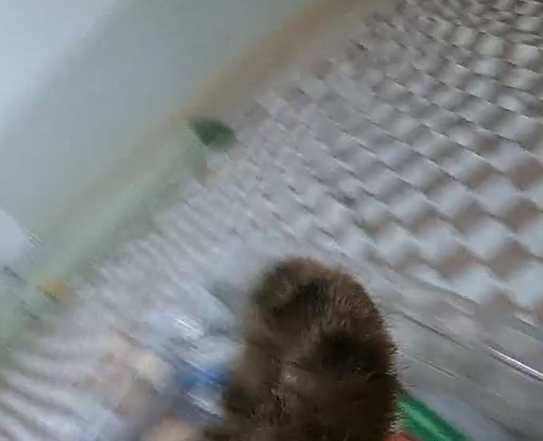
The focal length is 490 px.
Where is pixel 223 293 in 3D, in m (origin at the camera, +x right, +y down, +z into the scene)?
(-0.057, 0.085, 0.577)

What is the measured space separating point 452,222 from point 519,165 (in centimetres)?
9.2

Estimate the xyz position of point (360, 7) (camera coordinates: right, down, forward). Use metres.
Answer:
(0.193, -0.518, 1.090)

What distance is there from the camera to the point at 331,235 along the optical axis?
57.3 cm

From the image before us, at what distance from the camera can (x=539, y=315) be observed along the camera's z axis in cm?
31.6

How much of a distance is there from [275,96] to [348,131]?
0.38 metres

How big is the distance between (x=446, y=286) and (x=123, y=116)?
0.96 m

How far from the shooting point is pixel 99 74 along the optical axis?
110.3cm

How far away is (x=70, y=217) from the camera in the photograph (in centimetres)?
122.0

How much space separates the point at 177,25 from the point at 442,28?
1.997 ft

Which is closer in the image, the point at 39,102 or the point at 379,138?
the point at 379,138

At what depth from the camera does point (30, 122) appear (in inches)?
43.44

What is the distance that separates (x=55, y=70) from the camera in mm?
1073

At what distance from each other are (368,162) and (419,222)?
0.17m

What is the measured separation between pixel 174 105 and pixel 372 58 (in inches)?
19.95

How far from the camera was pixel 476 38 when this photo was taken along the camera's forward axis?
2.210 ft

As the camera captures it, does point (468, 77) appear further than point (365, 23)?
No

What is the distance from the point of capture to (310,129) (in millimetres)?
836

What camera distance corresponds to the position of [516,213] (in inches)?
15.91

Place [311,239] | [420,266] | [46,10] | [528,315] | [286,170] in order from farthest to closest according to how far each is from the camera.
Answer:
[46,10], [286,170], [311,239], [420,266], [528,315]

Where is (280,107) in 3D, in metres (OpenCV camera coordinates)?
(0.016, -0.235, 1.004)

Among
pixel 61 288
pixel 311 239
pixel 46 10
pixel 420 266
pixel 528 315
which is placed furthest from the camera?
pixel 61 288

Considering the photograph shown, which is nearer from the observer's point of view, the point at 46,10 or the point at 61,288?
the point at 46,10
